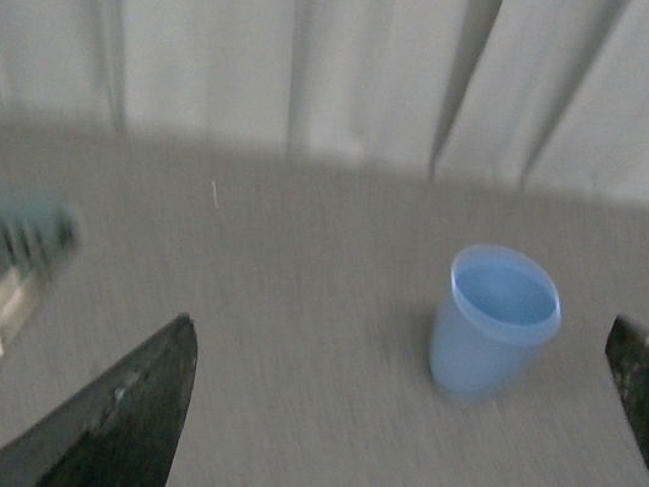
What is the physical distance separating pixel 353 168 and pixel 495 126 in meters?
0.19

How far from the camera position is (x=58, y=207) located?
0.53 metres

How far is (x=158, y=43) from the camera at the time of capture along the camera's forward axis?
569 millimetres

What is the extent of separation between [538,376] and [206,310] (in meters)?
0.30

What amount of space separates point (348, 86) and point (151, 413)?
553 mm

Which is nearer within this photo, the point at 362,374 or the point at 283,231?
the point at 362,374

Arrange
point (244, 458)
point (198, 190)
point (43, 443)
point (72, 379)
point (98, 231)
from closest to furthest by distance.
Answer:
point (43, 443) → point (244, 458) → point (72, 379) → point (98, 231) → point (198, 190)

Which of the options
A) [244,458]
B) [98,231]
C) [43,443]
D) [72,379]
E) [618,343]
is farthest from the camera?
[98,231]

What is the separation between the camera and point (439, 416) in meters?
0.38

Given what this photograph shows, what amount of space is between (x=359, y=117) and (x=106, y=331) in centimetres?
37.5

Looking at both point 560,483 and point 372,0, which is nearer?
point 560,483

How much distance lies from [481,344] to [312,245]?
237 millimetres

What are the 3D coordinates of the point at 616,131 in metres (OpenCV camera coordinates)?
(0.358, -0.138, 0.581)

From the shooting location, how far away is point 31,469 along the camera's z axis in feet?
0.20

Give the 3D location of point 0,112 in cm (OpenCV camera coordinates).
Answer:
(-41.6, -16.8, 65.1)

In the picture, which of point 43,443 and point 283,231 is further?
point 283,231

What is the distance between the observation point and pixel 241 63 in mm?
572

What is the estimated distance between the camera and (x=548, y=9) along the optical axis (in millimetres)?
503

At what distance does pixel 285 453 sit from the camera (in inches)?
13.56

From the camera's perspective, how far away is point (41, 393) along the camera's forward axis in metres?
0.36

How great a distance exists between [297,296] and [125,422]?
15.25 inches

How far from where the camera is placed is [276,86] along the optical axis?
585mm

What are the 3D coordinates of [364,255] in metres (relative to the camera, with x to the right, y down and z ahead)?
(0.043, 0.013, 0.519)
